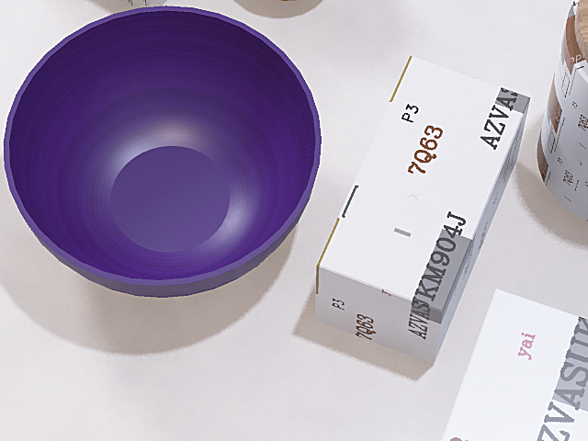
The camera sees the bowl at (163, 150) at a depth of 105 centimetres.
The distance from the spot at (286, 168) to the bowl at (163, 150) is 7 centimetres.
Seen from the camera, the box at (420, 209) lies at a depth of 96 centimetres.
Between the box at (420, 209) and the spot at (392, 333), the distance is 7 centimetres.
The spot at (189, 67) lies at roughly 104 centimetres from the camera.
The spot at (482, 169) appears at a camera distance of 97 centimetres.
